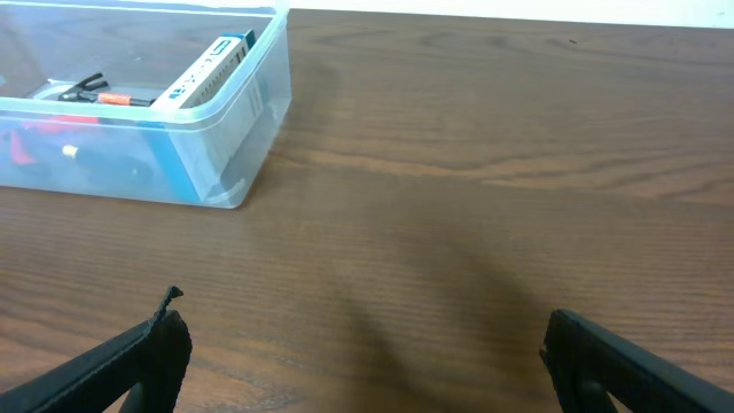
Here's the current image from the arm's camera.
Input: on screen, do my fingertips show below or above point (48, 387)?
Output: In the photo, the fingertips are above point (48, 387).
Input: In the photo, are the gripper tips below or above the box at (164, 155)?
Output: The gripper tips appear below the box at (164, 155) in the photo.
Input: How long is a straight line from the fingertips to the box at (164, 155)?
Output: 21.7 centimetres away.
